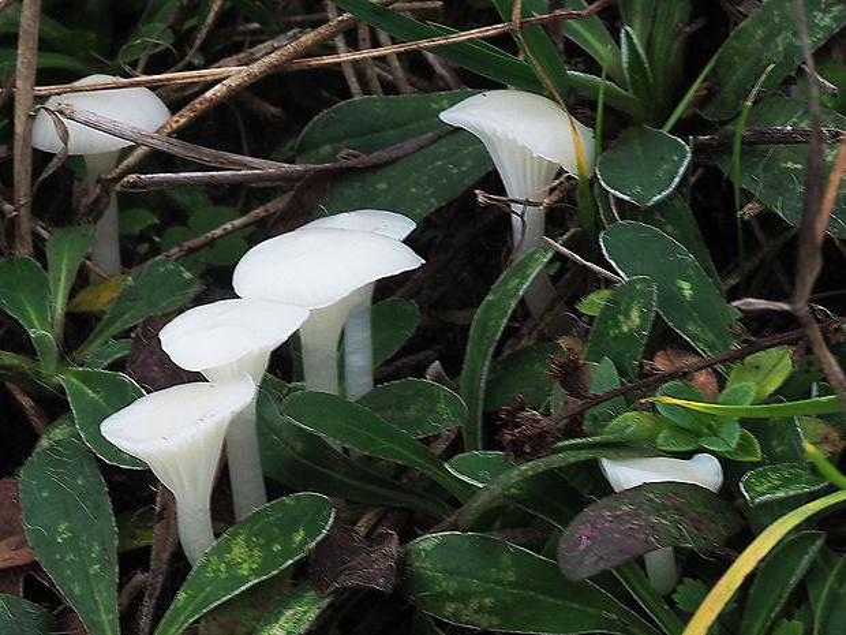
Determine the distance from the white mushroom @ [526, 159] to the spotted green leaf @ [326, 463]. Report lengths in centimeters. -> 5.3
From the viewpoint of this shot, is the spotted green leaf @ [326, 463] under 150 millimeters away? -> No.
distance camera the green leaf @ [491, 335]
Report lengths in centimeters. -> 20.6
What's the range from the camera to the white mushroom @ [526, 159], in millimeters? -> 211
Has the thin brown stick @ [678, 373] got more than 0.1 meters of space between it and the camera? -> Yes.
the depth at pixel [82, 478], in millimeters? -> 200
